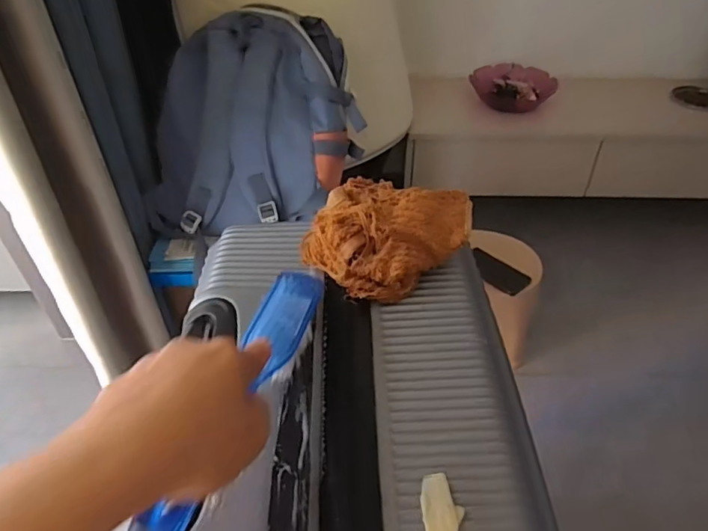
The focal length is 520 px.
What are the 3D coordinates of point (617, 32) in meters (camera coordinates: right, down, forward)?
(0.706, -0.624, 1.401)

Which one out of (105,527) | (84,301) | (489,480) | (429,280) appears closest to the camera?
(105,527)

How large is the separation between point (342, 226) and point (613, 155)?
3.708 ft

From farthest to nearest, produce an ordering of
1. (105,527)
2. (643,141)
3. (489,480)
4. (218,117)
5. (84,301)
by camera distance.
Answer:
(643,141), (218,117), (84,301), (489,480), (105,527)

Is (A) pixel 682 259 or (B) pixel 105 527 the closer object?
(B) pixel 105 527

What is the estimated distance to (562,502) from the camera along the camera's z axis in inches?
43.42

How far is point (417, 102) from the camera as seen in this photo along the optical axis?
1.305 metres

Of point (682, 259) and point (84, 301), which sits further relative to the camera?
point (682, 259)

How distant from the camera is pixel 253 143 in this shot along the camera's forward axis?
0.908 meters

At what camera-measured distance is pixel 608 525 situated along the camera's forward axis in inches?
42.40

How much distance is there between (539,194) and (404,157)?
1.255 feet

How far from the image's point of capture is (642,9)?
1357mm

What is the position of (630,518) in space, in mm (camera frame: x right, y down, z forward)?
(566, 519, 1071)

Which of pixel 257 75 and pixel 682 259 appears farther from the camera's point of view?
pixel 682 259

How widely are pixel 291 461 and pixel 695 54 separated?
152.8cm

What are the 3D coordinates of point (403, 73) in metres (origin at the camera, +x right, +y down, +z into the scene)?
(0.121, -0.466, 1.269)

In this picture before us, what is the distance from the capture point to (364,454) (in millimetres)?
346

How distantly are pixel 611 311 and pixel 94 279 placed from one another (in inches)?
49.84

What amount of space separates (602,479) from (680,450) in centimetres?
16.7

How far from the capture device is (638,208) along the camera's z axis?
4.517ft

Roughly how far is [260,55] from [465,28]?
0.771 meters

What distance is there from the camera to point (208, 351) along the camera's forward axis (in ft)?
0.832

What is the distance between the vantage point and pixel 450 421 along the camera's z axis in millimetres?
365
